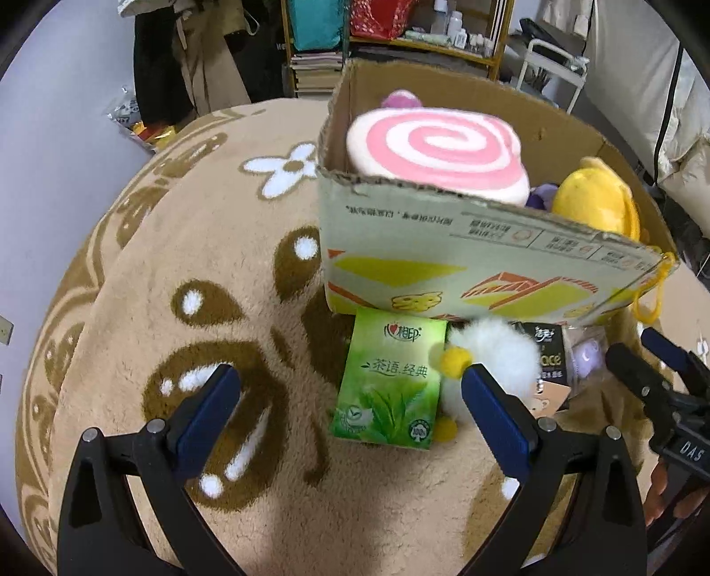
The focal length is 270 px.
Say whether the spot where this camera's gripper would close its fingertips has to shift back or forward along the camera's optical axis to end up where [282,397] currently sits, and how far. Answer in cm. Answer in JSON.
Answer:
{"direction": "forward", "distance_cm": 2.3}

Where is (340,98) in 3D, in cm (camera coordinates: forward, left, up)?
(10.8, 0.5, 9.1)

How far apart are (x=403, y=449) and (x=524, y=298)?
11.4 cm

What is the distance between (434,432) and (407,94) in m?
0.203

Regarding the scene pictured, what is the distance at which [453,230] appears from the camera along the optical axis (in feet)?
0.295

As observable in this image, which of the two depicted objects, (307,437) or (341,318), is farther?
(341,318)

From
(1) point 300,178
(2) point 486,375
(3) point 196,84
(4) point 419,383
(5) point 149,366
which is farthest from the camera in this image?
(3) point 196,84

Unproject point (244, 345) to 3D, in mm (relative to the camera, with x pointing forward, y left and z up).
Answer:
(164, 68, -36)

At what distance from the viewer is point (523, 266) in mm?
105

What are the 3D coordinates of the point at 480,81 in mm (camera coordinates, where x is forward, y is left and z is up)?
(139, -94, 151)

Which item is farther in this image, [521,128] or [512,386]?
[521,128]

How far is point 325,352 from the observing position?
6.59 inches

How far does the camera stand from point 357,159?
0.294ft

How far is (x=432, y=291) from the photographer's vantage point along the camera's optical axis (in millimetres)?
133

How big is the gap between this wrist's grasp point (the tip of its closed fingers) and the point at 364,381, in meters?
0.014

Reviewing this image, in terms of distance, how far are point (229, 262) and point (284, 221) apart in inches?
2.09

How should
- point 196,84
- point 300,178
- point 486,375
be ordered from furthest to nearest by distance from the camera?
point 196,84
point 300,178
point 486,375

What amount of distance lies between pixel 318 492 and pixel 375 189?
16.1cm

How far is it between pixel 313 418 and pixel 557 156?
0.292 metres

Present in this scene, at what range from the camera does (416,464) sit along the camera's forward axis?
0.137 metres

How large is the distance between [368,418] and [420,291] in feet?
0.227

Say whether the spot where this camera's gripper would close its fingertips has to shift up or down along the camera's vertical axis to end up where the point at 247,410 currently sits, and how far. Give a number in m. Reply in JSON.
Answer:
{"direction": "down", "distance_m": 0.041}

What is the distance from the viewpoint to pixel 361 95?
0.533 ft

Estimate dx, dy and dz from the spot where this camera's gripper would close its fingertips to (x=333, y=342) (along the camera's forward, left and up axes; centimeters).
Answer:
(4.0, 1.1, 0.1)

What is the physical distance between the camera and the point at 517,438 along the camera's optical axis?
0.061 meters

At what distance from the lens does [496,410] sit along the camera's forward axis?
0.252 ft

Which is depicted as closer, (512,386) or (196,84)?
(512,386)
